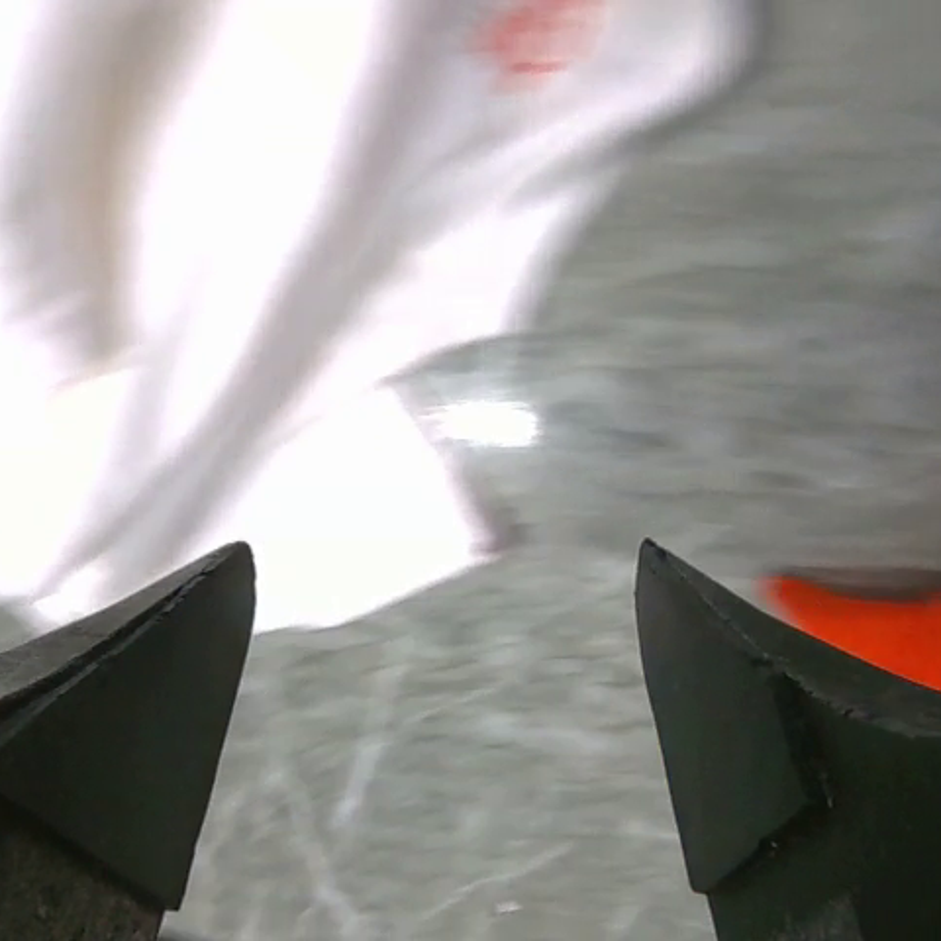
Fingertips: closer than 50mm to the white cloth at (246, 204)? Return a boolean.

False

